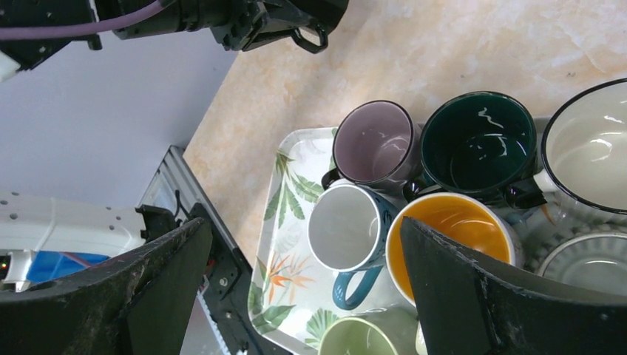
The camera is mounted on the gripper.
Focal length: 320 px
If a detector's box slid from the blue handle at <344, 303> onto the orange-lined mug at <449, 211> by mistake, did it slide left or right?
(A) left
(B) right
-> (B) right
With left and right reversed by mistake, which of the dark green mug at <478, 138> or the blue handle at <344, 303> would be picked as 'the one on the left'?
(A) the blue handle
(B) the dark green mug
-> (B) the dark green mug
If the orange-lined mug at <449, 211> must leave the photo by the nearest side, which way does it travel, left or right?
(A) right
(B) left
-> (A) right
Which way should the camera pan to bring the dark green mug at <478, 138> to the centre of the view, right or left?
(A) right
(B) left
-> (A) right
